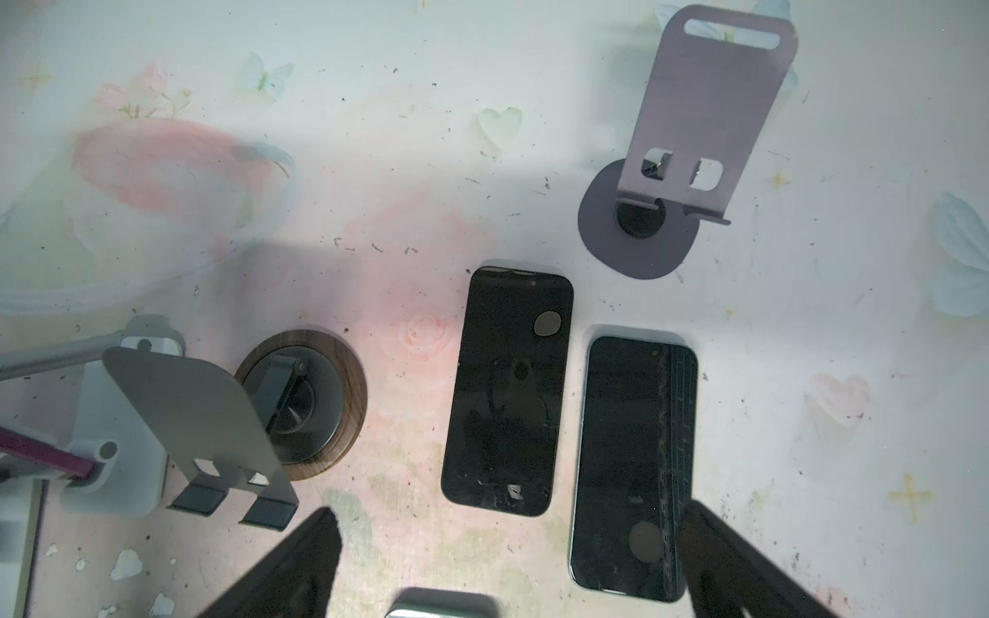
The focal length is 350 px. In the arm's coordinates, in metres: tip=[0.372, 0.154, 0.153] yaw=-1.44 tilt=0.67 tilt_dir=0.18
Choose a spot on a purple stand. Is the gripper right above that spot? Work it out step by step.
Purple stand: pixel (707, 107)
Where the gripper would land: (509, 447)
Error right in the image ~ 0.099 m
Error up in the image ~ 0.162 m
Image right, in the arm's axes = (cos(yaw), sin(yaw)) = (cos(-1.44), sin(-1.44)) = (0.130, -0.991)
Image up, in the arm's axes = (-sin(yaw), cos(yaw)) = (0.991, 0.130)
Move = error right * image right + error up * image up = 0.099 * (0.130, -0.991) + 0.162 * (0.991, 0.130) = (0.173, -0.077) m
Goal = tip + move = (0.372, 0.154) + (0.173, -0.077) = (0.545, 0.077) m
Distance to move = sqrt(0.173**2 + (-0.077)**2) = 0.189 m
Lined up (within 0.02 m)? 0.189 >= 0.02, so no
